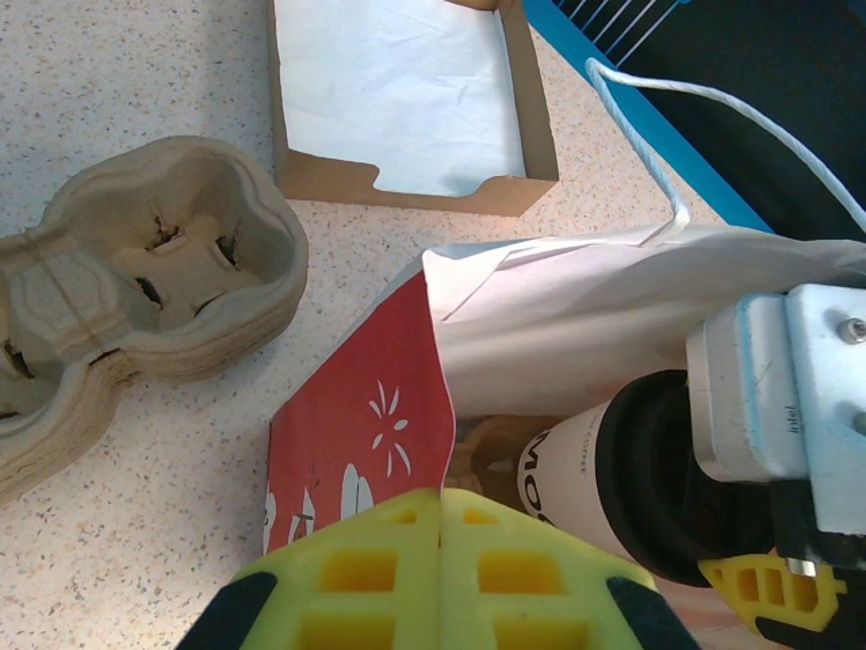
I need the distance from the fingertips to the cardboard box at column 307, row 176. A rough figure will do.
about 30 cm
